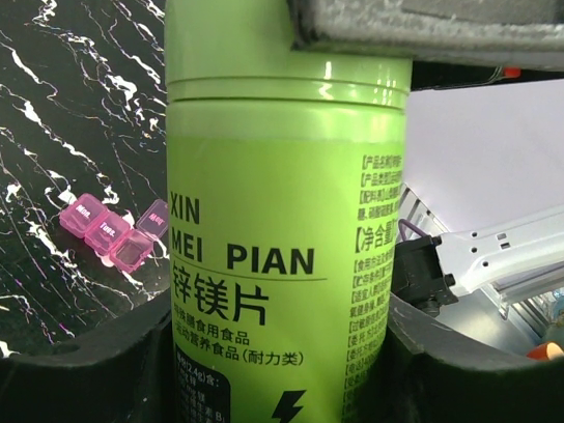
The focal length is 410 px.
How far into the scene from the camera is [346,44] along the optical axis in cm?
5.7

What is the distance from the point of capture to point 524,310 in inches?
31.07

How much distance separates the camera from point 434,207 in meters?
0.783

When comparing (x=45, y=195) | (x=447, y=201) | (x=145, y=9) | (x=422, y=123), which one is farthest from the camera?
(x=447, y=201)

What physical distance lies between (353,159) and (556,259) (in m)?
0.421

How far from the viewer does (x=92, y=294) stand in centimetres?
37.8

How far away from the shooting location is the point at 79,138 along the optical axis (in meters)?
0.453

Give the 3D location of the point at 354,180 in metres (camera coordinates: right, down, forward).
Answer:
(0.012, -0.005, 0.070)

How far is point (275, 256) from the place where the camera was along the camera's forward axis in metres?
0.070

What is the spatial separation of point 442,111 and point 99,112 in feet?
1.716

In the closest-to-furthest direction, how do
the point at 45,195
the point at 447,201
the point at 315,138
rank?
the point at 315,138, the point at 45,195, the point at 447,201

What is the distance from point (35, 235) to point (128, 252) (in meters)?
0.084

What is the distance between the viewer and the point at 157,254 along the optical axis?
43.3 centimetres

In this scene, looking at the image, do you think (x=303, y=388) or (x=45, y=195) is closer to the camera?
(x=303, y=388)

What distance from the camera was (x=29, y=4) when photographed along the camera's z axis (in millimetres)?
510

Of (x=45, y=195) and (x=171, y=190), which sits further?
(x=45, y=195)

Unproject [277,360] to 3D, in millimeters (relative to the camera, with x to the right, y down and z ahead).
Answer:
(-1, 28, 75)

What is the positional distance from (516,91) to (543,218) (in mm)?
300

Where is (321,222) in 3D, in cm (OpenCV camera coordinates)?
(0.7, 0.2, 7.0)

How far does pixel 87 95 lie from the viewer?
48.7 cm

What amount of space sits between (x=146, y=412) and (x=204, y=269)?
0.033 metres

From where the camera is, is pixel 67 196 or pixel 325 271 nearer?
pixel 325 271

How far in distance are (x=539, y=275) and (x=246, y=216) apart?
816mm
